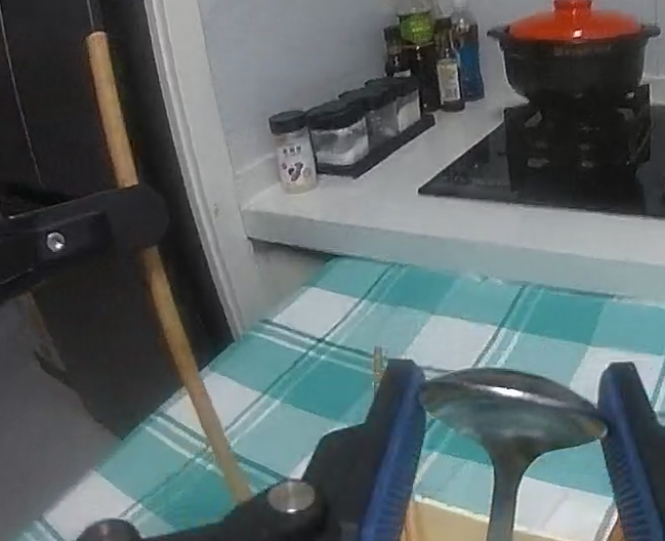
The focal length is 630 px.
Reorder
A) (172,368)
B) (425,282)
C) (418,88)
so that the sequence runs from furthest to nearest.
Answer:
(172,368)
(418,88)
(425,282)

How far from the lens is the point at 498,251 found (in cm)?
66.8

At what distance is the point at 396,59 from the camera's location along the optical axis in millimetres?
1088

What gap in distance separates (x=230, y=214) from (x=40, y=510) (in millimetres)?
1248

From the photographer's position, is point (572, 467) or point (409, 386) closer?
point (409, 386)

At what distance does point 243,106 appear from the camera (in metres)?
0.873

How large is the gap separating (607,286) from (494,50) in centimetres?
70.3

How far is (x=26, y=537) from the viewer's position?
0.496 meters

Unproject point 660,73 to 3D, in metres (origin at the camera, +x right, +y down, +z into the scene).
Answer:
(0.575, -0.354, 0.973)

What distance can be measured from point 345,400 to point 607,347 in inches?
9.89

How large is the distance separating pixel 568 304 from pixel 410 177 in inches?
12.97

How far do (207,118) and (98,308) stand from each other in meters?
0.655

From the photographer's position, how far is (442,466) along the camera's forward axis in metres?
0.483

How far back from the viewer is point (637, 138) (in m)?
0.803

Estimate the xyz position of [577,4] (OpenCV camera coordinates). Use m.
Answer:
(0.324, -0.367, 0.762)

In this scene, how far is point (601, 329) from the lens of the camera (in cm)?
57.2

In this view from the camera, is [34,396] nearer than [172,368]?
No

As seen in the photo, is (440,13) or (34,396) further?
(34,396)

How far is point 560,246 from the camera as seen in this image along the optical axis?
628 millimetres

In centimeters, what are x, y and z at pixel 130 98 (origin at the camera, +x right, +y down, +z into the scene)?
(-29.8, -23.1, 84.6)

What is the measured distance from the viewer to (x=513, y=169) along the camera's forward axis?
80.8 centimetres

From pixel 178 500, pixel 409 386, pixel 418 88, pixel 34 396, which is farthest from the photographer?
pixel 34 396

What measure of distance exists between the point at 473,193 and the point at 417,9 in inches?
19.33
